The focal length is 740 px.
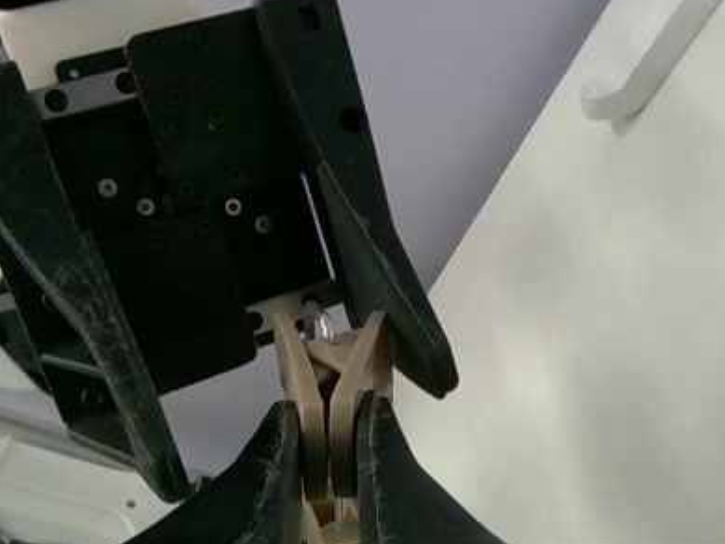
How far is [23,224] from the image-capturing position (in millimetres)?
179

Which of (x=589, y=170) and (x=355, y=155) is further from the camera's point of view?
(x=589, y=170)

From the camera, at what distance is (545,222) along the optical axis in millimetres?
507

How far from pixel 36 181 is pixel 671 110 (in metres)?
0.339

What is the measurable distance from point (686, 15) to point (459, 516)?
1.339ft

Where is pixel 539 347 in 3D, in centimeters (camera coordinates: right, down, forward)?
(10.6, 4.5, 43.9)

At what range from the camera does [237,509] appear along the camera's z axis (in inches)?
3.42

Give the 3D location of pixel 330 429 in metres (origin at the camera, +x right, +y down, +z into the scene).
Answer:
(-0.005, 0.027, 0.124)

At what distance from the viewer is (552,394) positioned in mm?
403

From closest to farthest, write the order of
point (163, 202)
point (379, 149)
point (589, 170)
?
point (163, 202), point (589, 170), point (379, 149)

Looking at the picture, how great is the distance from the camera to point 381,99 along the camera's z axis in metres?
0.628

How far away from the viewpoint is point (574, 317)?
16.33 inches

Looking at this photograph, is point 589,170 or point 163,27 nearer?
point 163,27

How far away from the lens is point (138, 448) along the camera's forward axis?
0.491 ft

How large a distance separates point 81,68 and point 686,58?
33.3 cm

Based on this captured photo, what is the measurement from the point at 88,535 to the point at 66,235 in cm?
35.7

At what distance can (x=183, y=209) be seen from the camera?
0.217 m

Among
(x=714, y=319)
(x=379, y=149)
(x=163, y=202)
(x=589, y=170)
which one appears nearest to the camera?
(x=163, y=202)

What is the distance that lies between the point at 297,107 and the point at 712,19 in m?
0.302

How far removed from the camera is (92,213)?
0.213 metres

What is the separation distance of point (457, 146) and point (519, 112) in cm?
5.8

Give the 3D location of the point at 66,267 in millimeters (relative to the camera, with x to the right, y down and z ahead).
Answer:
(-70, -1, 174)

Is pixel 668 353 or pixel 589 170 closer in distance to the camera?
pixel 668 353
